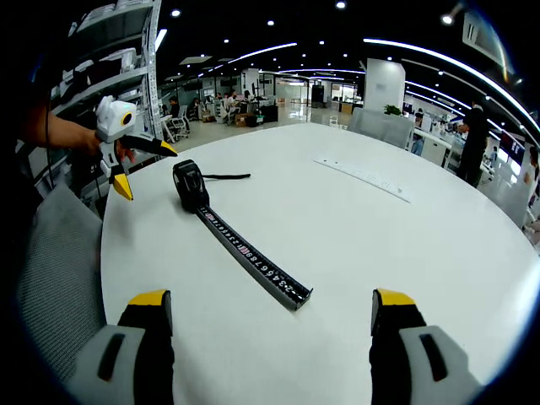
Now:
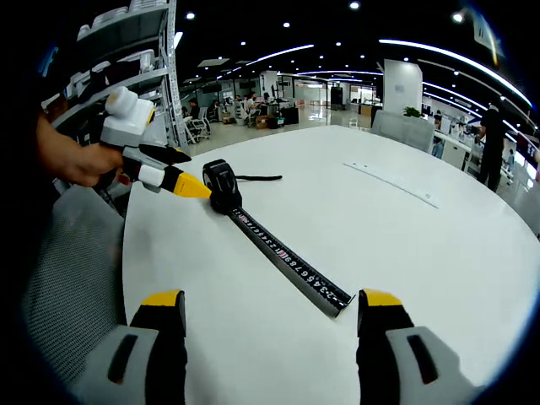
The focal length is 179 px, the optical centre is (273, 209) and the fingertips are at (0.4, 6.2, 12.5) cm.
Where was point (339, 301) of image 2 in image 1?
[298, 294]
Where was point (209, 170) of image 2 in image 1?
[178, 171]
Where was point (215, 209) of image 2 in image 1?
[184, 208]
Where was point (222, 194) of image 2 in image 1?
[190, 193]
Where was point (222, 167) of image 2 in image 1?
[190, 167]
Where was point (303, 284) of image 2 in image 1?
[263, 279]
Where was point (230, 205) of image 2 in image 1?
[198, 204]
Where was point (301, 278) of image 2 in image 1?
[261, 273]
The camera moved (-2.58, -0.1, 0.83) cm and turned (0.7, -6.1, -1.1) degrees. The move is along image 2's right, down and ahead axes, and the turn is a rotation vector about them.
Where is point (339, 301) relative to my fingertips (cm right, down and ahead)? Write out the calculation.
Same point in image 1: (298, 294)
Lens distortion: too large to triangulate
Depth by eye ≈ 15.7 cm
Right of the camera ≈ 6.8 cm
Down from the camera ≈ 9.4 cm
Offset = (right, down, depth) - fingertips = (6.8, 9.4, 15.7) - (0.4, 6.2, 12.5) = (6.4, 3.2, 3.2) cm
Between the fingers? no
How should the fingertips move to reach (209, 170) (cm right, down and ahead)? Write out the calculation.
Same point in image 1: (178, 171)
Lens distortion: too large to triangulate
Depth by eye ≈ 28.6 cm
Right of the camera ≈ -10.8 cm
Down from the camera ≈ -6.6 cm
Offset = (right, down, depth) - fingertips = (-10.8, -6.6, 28.6) - (0.4, 6.2, 12.5) = (-11.2, -12.8, 16.1) cm
Between the fingers? no
